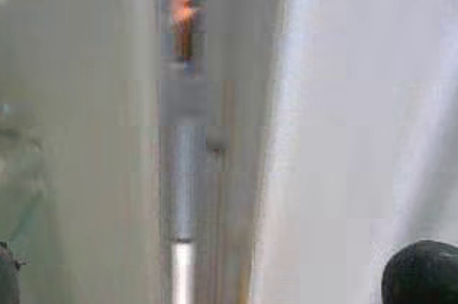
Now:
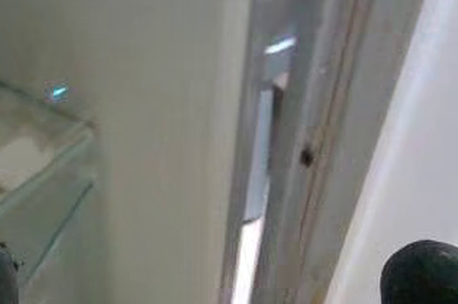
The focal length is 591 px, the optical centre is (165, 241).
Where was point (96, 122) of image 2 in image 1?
[39, 139]
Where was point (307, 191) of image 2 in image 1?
[221, 179]
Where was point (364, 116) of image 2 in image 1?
[254, 110]
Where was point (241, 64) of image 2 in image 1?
[153, 76]
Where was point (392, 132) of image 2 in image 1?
[277, 121]
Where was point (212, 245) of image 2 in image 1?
[149, 237]
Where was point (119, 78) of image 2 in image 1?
[56, 98]
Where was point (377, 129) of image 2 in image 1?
[266, 120]
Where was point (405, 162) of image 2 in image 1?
[290, 144]
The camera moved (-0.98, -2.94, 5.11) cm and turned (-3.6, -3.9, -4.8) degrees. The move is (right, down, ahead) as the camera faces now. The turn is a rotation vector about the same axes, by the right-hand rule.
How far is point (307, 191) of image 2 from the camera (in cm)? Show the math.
Same point in image 1: (221, 179)
Lens distortion: small
Corrected for the turn = (221, 179) rotated by (3.6, 3.9, 4.8) degrees = (269, 147)
Disparity in y = 147 − 191 = -44 px
Pixels from centre = 147 − 241 = -94 px
Depth = (focal length × move down − pixels from centre × move ahead) ÷ disparity = (591 × (-2.94) − (-94) × 5.11) ÷ (-44) = (-1737.54 − (-480.34)) ÷ (-44) = -1257.2 ÷ (-44) = 28.6 cm
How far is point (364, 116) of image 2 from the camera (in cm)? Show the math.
Same point in image 1: (254, 110)
Lens distortion: small
Corrected for the turn = (254, 110) rotated by (3.6, 3.9, 4.8) degrees = (310, 78)
Disparity in x = 310 − 364 = -54 px
Pixels from centre = 310 − 165 = 145 px
Depth = (focal length × move right − pixels from centre × move ahead) ÷ disparity = (591 × (-0.98) − 145 × 5.11) ÷ (-54) = (-579.18 − 740.95) ÷ (-54) = -1320.13 ÷ (-54) = 24.4 cm
